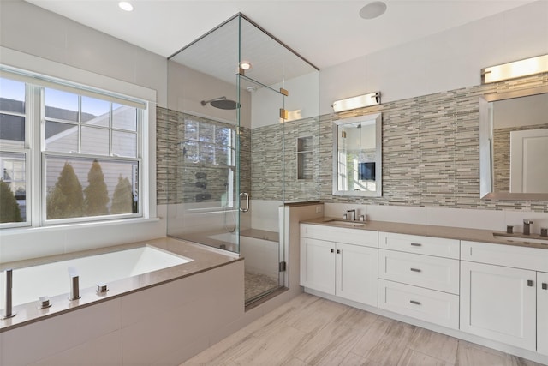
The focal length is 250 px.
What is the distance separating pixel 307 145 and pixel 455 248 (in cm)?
191

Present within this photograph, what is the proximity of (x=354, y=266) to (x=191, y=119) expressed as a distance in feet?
7.67

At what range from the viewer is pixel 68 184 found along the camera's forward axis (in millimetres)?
2371

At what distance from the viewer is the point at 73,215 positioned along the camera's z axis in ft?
7.88

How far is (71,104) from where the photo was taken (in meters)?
2.39

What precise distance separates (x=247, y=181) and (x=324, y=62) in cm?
180

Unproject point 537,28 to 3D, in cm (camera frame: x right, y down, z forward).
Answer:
(216, -126, 207)

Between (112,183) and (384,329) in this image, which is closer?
(384,329)

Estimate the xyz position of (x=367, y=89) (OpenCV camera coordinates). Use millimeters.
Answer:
(1098, -1093, 2961)

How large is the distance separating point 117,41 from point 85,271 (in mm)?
2255

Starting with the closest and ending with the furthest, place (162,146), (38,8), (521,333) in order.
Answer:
(521,333), (38,8), (162,146)

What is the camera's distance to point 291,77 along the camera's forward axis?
309cm

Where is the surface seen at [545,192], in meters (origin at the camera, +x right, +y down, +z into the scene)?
(2.17, 0.08, 2.02)

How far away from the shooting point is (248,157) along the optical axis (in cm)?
276

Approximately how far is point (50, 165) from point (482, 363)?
12.4ft

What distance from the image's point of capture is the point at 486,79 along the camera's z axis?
2244 millimetres

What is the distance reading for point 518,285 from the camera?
1.76 metres

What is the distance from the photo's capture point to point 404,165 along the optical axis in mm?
2691

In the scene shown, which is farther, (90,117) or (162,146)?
(162,146)

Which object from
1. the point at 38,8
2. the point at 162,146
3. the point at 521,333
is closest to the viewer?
the point at 521,333

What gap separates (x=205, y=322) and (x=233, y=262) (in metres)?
0.47

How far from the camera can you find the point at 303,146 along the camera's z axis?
3250 mm
